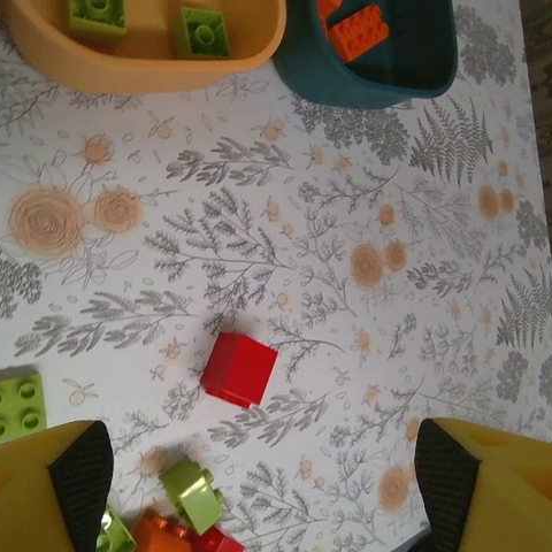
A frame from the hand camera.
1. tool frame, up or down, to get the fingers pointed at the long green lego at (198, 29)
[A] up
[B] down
A
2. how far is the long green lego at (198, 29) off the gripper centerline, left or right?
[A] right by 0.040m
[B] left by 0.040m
B
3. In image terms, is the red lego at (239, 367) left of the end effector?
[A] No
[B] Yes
B
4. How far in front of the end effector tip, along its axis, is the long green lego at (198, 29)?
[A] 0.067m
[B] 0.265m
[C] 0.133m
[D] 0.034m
B
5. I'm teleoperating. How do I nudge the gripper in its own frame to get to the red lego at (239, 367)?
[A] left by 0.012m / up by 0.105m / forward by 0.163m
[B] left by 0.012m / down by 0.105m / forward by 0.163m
B
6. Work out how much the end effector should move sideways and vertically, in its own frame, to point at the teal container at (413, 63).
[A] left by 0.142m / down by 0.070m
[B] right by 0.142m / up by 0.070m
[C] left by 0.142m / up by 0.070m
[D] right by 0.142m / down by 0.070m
B
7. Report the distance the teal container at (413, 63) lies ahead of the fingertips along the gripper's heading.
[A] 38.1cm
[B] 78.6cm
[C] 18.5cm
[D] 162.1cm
A
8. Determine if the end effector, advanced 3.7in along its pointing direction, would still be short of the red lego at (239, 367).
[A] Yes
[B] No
A
